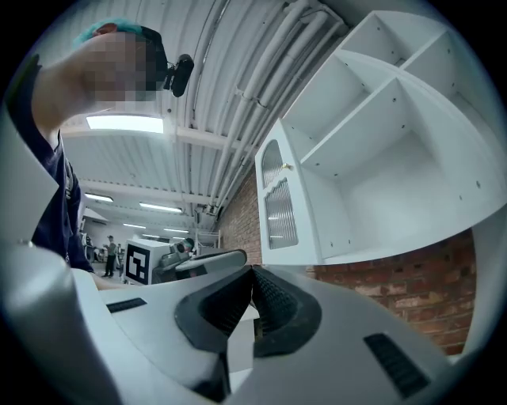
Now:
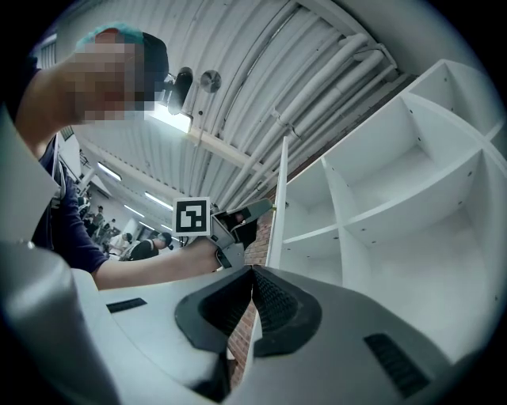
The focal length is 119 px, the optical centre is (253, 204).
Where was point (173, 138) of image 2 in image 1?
[150, 143]
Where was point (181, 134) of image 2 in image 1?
[156, 136]
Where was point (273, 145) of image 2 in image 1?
[245, 120]
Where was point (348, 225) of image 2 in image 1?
[303, 162]
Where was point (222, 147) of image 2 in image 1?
[198, 136]
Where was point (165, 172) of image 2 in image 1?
[152, 177]
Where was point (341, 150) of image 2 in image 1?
[295, 111]
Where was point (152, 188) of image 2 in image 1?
[144, 197]
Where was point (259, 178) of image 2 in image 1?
[241, 154]
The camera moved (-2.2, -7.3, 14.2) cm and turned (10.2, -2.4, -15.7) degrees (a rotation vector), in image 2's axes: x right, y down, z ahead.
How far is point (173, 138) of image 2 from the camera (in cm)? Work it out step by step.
Match in image 1: (150, 143)
Lens distortion: too large to triangulate
Depth by eye: about 158.9 cm
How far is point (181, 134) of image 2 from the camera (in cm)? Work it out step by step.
Match in image 1: (156, 136)
Lens distortion: too large to triangulate
Depth by eye: about 125.1 cm
